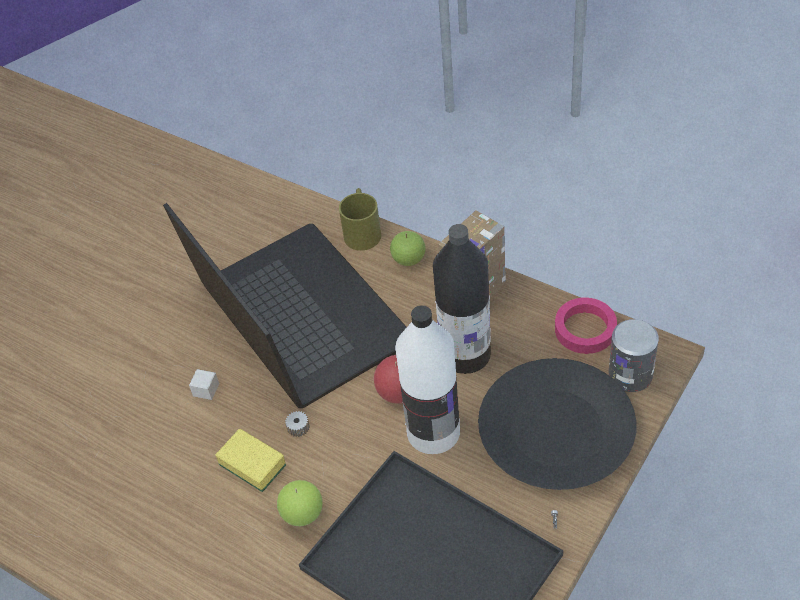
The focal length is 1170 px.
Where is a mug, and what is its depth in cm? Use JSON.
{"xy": [360, 221], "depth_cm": 214.0}
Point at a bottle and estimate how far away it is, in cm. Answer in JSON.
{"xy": [464, 299], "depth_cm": 184.7}
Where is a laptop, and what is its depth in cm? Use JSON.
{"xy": [300, 310], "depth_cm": 210.3}
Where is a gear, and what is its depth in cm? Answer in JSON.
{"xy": [297, 424], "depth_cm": 193.5}
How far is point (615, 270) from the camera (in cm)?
311.7
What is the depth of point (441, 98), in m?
3.614
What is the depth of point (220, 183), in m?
2.347
